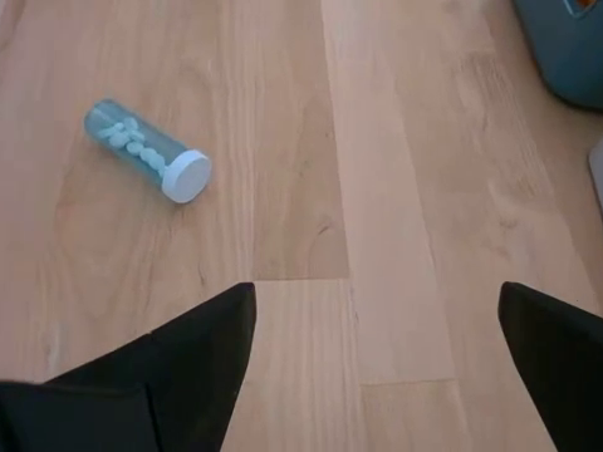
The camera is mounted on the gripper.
<question>Range to point (45, 212)? A rough figure will do.</question>
<answer>Approximately 202 millimeters.</answer>
<question>Can you tell me whether point (260, 401) or point (425, 284) is closer to the camera?</question>
<answer>Point (260, 401).</answer>
<question>Measured from the camera, is point (67, 37) farther than point (456, 411)?</question>
<answer>Yep.</answer>
<question>camera to point (390, 62) distance pls
A rough figure will do.</question>
<answer>Approximately 285 millimeters.</answer>
<question>Find the distance between point (319, 23) and the camera. A rough figure will do.</question>
<answer>Approximately 295 millimeters.</answer>
